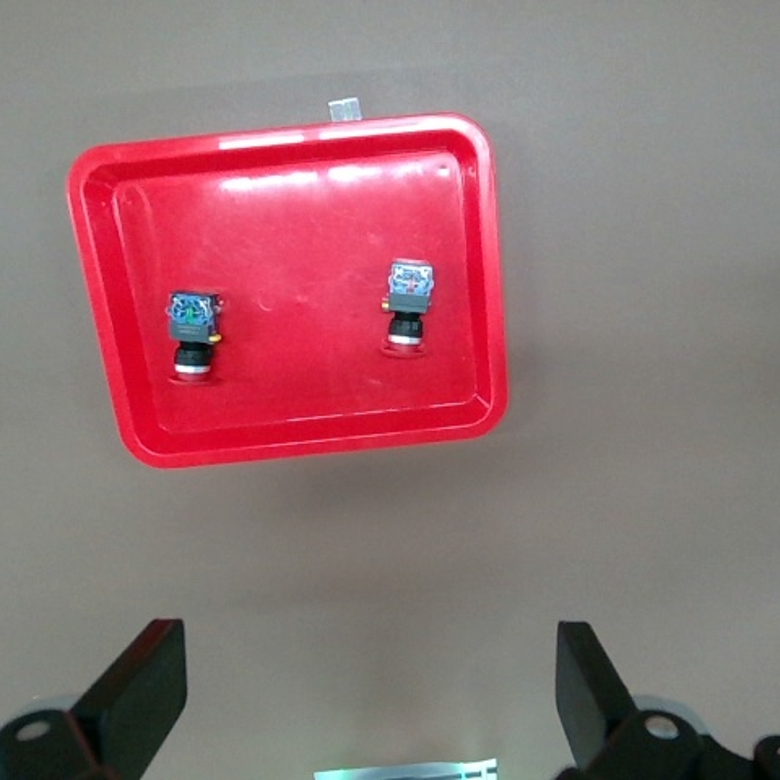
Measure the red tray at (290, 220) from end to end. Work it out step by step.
Physical size ≈ 33.0 cm
Edges: (92, 310), (500, 272)
Size in the image = √((500 − 92)² + (310 − 272)²) = 410 px
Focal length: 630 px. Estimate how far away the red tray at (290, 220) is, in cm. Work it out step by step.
Depth = focal length × physical size ÷ size in the image = 630 × 33.0 ÷ 410 = 50.7 cm
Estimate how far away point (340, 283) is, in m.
0.533
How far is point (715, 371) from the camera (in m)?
0.568
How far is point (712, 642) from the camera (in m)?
0.639
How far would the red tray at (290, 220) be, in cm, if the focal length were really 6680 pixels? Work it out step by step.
Depth = focal length × physical size ÷ size in the image = 6680 × 33.0 ÷ 410 = 537.7 cm
